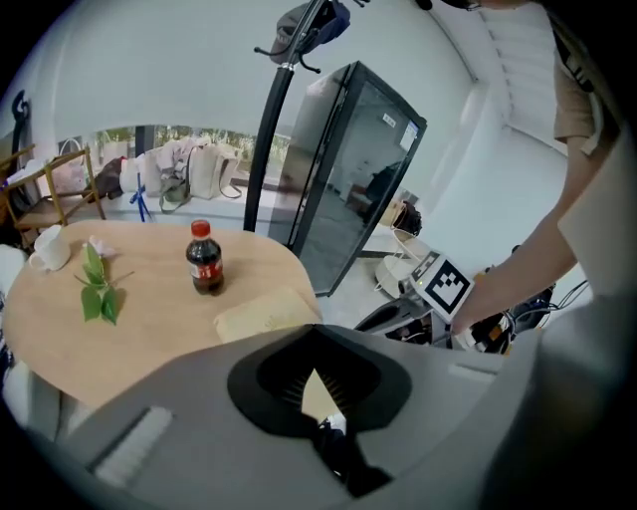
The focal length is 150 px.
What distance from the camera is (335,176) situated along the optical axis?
455 millimetres

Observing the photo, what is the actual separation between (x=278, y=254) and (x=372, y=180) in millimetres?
435

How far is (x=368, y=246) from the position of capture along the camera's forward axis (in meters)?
1.449

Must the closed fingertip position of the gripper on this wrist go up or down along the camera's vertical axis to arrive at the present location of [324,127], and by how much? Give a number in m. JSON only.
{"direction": "up", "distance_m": 0.419}

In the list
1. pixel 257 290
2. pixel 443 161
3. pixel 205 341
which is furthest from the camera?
pixel 443 161

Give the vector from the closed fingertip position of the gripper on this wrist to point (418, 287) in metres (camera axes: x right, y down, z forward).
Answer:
(0.118, -0.010, 0.050)

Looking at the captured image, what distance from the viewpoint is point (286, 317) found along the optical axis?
251 millimetres

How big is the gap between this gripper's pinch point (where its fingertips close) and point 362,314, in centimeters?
104.5

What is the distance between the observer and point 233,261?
0.362 metres

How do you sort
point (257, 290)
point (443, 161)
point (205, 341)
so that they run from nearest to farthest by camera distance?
point (205, 341) < point (257, 290) < point (443, 161)

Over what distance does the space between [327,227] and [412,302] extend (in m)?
0.446

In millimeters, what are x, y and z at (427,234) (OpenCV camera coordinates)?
(1336, -204, 1542)

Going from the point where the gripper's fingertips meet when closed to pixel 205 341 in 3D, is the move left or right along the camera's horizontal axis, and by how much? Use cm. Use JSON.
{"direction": "left", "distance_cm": 20.1}

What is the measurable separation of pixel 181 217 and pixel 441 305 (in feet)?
3.580

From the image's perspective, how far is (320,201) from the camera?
49.6cm

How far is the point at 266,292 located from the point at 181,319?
0.184 meters

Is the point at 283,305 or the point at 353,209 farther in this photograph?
the point at 353,209

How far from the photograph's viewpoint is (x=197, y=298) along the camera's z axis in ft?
0.837

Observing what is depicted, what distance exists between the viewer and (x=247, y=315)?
0.231 m

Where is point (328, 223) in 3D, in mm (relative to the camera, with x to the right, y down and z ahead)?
(53, -110, 580)

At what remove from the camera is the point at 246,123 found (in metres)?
0.659

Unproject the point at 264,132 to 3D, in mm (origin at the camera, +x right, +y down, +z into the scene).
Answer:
(-153, -357, 370)

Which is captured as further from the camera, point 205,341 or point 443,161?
point 443,161

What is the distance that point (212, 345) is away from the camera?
0.207 meters

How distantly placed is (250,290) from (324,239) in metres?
0.389

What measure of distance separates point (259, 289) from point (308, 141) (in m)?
0.501

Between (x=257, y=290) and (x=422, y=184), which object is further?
(x=422, y=184)
